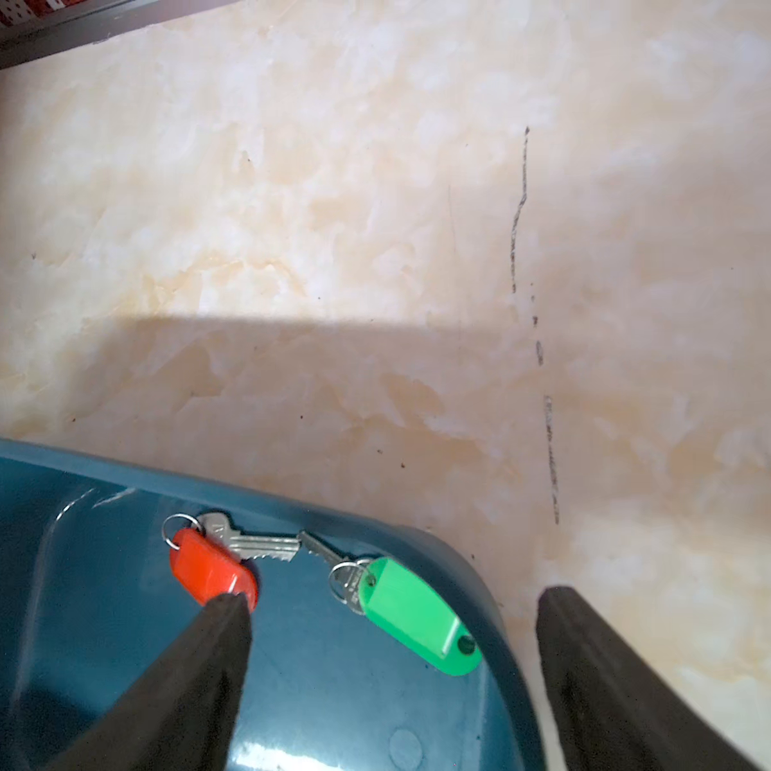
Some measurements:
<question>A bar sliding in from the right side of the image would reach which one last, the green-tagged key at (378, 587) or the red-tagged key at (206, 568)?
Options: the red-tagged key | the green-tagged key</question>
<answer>the red-tagged key</answer>
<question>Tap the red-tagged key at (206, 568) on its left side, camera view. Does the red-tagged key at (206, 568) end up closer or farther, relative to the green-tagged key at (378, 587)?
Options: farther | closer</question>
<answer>closer</answer>
